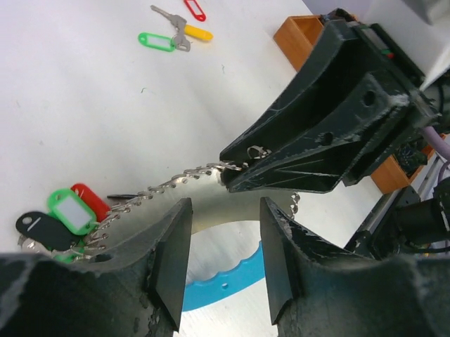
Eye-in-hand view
Relative to the gripper, how far over to the left or right is the black tag (inches)? Answer in a sentence.
Answer:
The TCP must translate sideways to align with the black tag, by 5.7 in to the left.
How far forward is the black tag, measured from the fingertips along where the gripper points (inches)? Answer in a sentence.
Answer:
The gripper's remaining advance to be level with the black tag is 0.8 in.
Estimate the left/right move needed to align the gripper with the blue plastic handle. Measure in inches. Answer in a sentence.
Answer:
The sideways correction needed to align the end effector with the blue plastic handle is 0.9 in to the left.
Need depth of the blue plastic handle from the camera. Measure in inches. Answer in a sentence.
Answer:
From where the picture was taken, the blue plastic handle is about 9.1 in away.
